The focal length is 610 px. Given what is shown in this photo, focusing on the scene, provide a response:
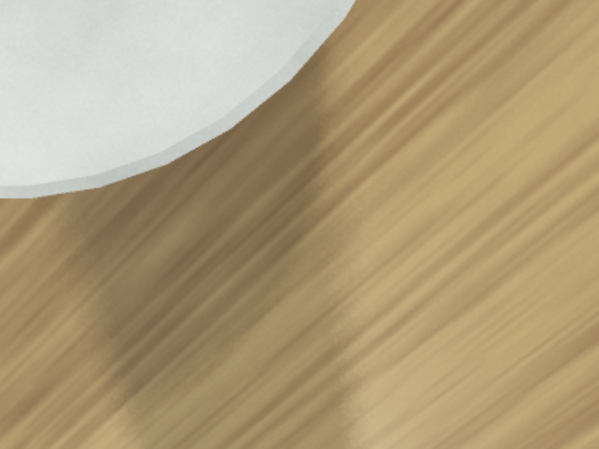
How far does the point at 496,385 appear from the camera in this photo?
0.716 ft

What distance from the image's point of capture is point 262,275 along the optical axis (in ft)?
0.643

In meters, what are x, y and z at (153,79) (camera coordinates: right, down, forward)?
(-0.037, -0.036, 0.149)

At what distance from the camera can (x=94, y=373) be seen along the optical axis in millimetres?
205

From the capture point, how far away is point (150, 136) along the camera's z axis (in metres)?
0.138

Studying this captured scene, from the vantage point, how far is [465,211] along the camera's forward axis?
193 millimetres

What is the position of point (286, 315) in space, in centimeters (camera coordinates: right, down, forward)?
(-0.5, 3.0, 20.2)

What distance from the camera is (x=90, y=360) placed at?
0.665 ft

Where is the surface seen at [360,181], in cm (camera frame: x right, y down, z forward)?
(1.8, -1.3, 18.7)

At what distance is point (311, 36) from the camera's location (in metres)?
0.124

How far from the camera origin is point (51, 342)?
199 millimetres

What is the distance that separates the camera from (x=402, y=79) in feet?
0.579
